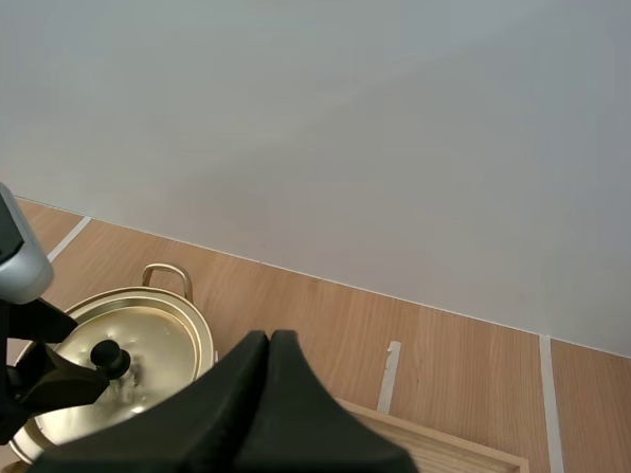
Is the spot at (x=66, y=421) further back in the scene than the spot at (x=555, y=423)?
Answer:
No
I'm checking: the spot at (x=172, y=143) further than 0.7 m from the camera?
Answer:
No
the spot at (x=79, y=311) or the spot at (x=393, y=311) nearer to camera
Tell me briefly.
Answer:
Closer: the spot at (x=79, y=311)
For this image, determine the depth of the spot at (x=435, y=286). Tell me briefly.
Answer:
0.464 m.
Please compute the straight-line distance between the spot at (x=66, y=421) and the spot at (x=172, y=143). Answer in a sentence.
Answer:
The distance is about 0.266 m.
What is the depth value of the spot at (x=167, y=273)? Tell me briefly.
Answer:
0.519 m.
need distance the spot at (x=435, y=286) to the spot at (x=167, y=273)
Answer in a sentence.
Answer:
I get 0.327 m.
